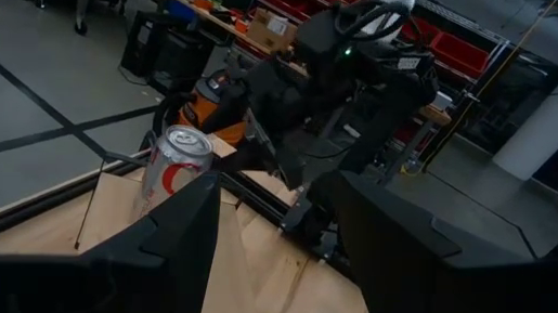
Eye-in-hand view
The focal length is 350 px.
the can at pixel [182, 151] forward offset from fingertips along the gripper's axis:
239 mm
sideways offset of the can at pixel [182, 151] from fingertips:
left: 79 mm
